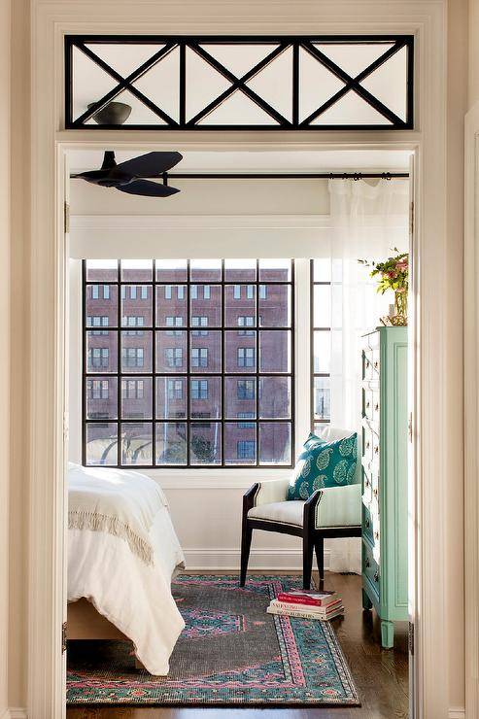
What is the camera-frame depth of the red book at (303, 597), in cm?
442.8
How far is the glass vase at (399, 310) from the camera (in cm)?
399.2
